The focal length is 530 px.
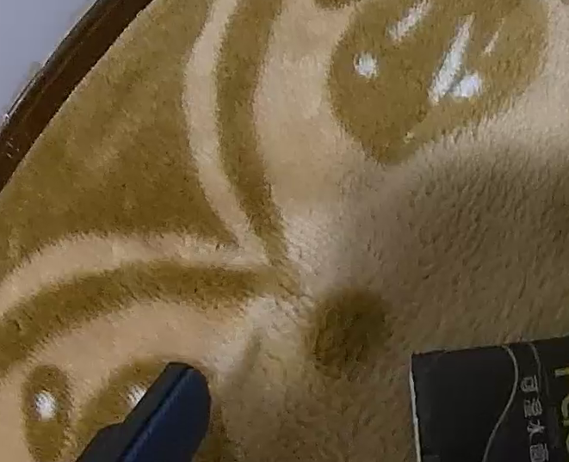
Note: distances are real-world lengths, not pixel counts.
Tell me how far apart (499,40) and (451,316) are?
0.324ft

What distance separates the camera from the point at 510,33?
0.538ft

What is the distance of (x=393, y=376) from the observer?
13.7cm

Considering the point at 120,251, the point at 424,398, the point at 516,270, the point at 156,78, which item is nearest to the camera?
the point at 424,398

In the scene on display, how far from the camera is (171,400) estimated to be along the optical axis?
99mm

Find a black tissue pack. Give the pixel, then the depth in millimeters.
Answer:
[541, 443], 98 millimeters

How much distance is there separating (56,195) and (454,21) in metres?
0.186

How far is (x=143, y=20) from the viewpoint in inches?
10.01

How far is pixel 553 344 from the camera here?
4.19 inches

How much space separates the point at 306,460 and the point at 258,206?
0.087 metres

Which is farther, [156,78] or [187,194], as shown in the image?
[156,78]

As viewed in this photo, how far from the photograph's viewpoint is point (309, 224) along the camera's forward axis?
175mm

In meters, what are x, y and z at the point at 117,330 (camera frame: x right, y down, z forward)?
(-0.065, 0.037, 0.194)

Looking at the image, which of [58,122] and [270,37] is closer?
[270,37]

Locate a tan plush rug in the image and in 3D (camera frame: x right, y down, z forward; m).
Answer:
(304,187), at (0.007, -0.015, 0.181)

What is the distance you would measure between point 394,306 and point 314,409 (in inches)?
1.43

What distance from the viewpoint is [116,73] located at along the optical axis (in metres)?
0.243

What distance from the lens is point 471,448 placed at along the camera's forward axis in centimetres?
10.3

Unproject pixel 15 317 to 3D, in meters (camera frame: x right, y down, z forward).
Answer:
(-0.124, 0.038, 0.215)
